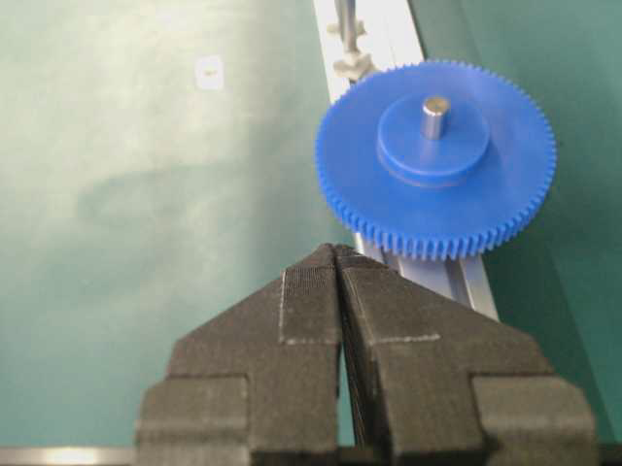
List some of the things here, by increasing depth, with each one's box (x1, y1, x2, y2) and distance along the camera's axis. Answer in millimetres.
metal shaft: [421, 96, 450, 140], 307 mm
blue plastic gear: [316, 61, 556, 260], 315 mm
metal shaft: [335, 0, 359, 52], 393 mm
aluminum rail: [314, 0, 499, 320], 429 mm

